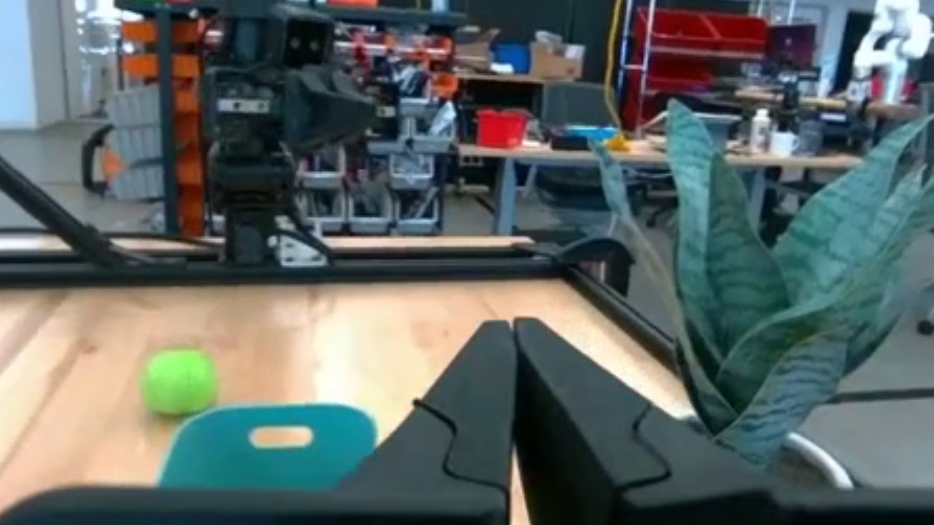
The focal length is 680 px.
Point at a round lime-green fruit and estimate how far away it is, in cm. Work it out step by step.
Position in the image: (180, 383)
Edges: (143, 382), (218, 382)
Apparent span = 218 - 143 = 75 px
Actual span ≈ 5.0 cm
Distance = focal length · actual span / apparent span = 680 · 5.0 / 75 = 45.3 cm
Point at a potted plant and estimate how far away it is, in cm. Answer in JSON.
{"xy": [795, 283], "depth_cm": 31.4}
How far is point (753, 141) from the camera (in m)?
2.819
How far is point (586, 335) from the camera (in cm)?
64.7
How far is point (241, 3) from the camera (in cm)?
59.0
